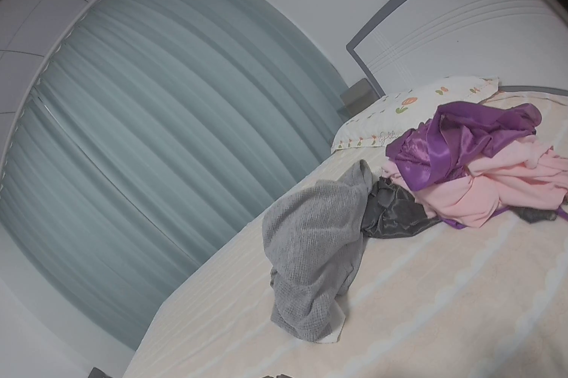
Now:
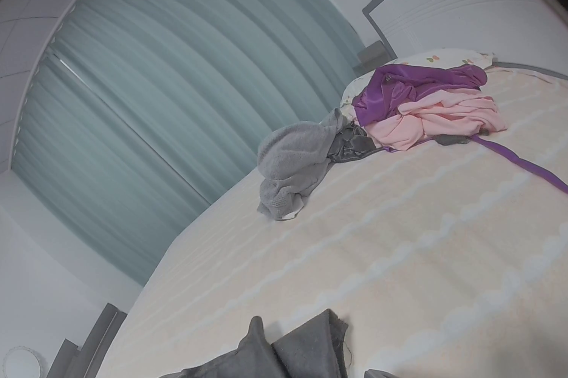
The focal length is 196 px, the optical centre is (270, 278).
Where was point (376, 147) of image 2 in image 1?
[429, 217]
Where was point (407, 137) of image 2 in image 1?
[483, 210]
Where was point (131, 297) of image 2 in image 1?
[119, 361]
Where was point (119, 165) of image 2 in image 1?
[102, 222]
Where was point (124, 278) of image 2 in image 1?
[111, 340]
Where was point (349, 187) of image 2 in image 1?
[420, 295]
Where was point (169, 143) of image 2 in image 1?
[153, 199]
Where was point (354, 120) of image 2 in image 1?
[392, 177]
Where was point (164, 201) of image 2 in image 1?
[150, 260]
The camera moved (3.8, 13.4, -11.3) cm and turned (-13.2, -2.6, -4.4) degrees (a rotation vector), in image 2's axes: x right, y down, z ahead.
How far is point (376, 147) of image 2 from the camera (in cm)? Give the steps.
Match in image 1: (429, 217)
Lens distortion: too large to triangulate
Estimated depth ≈ 30.1 cm
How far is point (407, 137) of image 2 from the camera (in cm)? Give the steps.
Match in image 1: (483, 210)
Lens distortion: too large to triangulate
Estimated depth ≈ 22.7 cm
